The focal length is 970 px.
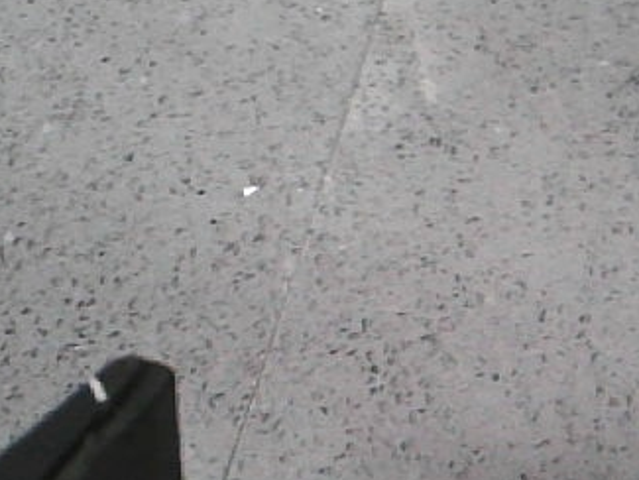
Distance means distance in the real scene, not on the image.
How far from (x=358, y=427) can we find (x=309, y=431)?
0.042 feet

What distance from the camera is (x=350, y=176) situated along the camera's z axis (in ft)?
0.930

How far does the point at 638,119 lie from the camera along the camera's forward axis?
0.900 feet

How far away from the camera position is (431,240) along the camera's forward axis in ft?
0.890

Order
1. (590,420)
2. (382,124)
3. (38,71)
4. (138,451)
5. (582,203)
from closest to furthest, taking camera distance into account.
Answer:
(138,451), (590,420), (582,203), (382,124), (38,71)

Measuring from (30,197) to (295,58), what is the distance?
0.089 m

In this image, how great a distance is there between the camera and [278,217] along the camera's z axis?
28.2 centimetres

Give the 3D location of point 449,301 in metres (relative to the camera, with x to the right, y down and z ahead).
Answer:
(0.035, 0.017, 0.263)

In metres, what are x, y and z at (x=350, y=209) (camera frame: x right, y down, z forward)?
(0.009, -0.009, 0.279)

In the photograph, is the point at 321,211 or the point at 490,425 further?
the point at 321,211

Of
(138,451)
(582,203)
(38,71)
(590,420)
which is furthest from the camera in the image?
(38,71)

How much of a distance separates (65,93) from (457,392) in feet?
0.508

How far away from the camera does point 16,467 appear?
3.64 inches

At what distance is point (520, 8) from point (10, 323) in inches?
6.94

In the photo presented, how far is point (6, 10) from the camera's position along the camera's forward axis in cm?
32.9

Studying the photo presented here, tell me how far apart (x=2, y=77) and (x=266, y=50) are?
85 millimetres

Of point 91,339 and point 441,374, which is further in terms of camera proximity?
point 91,339

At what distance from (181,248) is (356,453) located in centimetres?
7.7

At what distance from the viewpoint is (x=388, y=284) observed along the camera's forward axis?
26.9 cm

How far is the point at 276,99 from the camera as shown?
29.8cm

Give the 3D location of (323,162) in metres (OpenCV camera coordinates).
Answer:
(0.001, -0.023, 0.287)

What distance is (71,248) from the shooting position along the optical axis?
11.42 inches

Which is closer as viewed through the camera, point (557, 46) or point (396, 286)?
point (396, 286)
